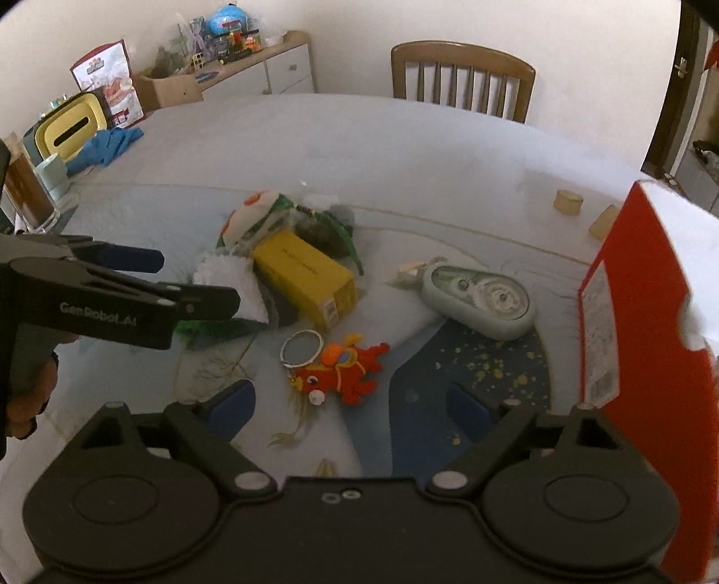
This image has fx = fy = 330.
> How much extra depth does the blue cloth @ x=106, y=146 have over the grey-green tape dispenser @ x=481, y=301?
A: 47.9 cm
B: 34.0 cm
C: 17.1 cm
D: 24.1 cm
D
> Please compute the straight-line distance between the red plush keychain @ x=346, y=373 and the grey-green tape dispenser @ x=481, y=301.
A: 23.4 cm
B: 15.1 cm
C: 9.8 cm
C
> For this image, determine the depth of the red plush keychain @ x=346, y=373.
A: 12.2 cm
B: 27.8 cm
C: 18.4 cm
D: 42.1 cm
C
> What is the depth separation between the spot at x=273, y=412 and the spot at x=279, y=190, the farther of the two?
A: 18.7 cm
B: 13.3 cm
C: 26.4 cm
B
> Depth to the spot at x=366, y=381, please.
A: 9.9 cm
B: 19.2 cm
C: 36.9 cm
B
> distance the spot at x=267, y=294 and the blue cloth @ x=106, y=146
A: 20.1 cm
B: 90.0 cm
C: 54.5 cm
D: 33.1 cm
C
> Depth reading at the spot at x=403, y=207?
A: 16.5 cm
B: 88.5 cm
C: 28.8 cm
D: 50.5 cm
C
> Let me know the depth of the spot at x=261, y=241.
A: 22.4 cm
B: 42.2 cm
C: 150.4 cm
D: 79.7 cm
A
